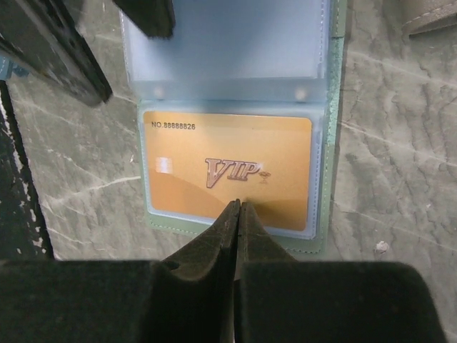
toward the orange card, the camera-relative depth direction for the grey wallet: farther
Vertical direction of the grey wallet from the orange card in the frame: up
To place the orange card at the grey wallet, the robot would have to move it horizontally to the right in the image.
